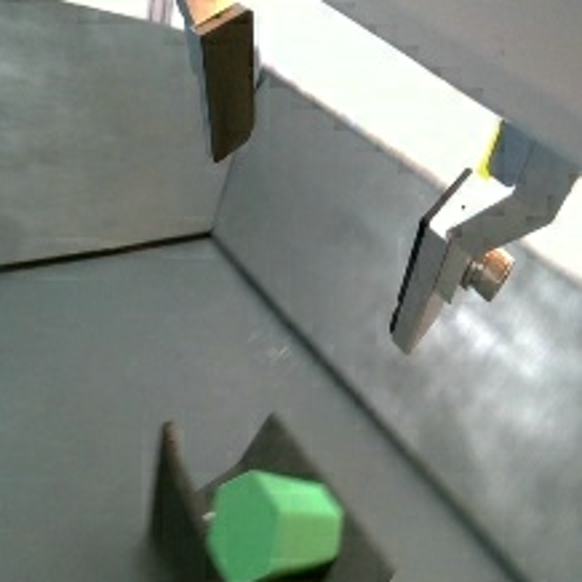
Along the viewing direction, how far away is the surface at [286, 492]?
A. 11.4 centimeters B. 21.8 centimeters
B. 21.8 centimeters
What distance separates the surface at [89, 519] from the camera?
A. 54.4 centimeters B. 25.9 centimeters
B. 25.9 centimeters
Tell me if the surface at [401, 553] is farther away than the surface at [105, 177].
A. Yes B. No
B. No
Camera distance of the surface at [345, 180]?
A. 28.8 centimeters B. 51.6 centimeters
B. 51.6 centimeters
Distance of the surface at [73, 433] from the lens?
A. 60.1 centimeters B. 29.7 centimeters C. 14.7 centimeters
B. 29.7 centimeters
